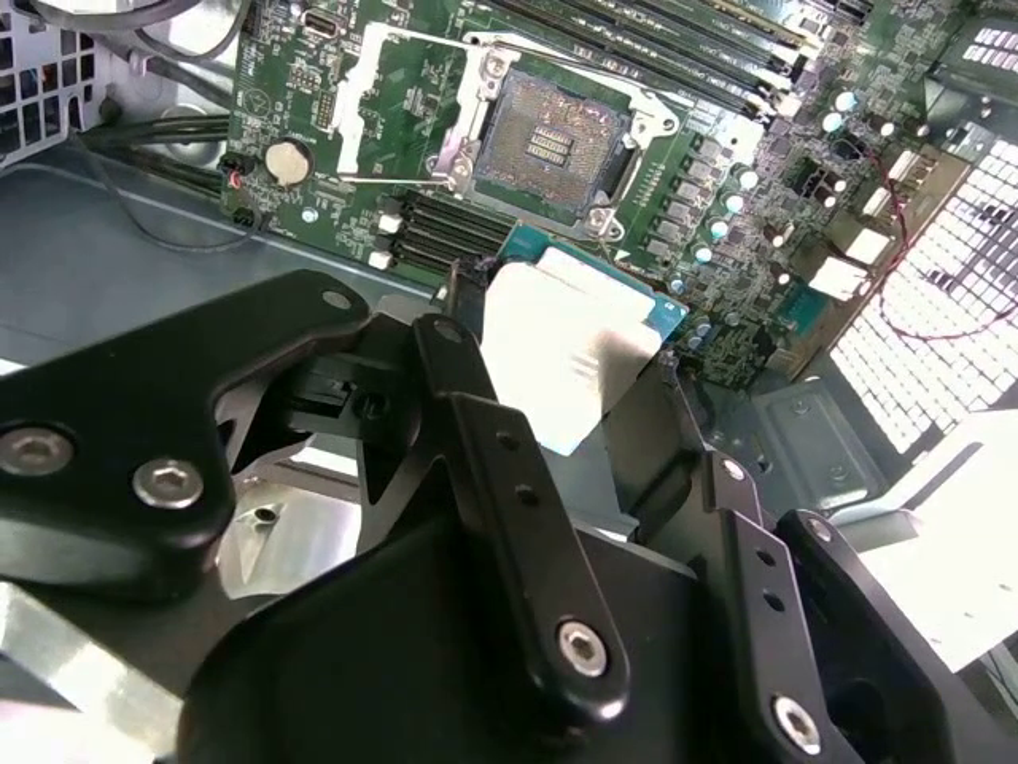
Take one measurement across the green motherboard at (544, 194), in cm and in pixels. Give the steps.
True size ≈ 30.8 cm
Opposite edges: (225, 194), (858, 194)
Apparent size = 858 − 225 = 633 px
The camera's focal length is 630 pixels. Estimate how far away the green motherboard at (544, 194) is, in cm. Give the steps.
Depth = focal length × true size ÷ apparent size = 630 × 30.8 ÷ 633 = 30.7 cm
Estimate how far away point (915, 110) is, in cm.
27.7
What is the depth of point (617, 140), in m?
0.289
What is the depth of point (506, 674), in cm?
6.2
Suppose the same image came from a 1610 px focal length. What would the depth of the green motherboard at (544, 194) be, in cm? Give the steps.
Depth = focal length × true size ÷ apparent size = 1610 × 30.8 ÷ 633 = 78.3 cm
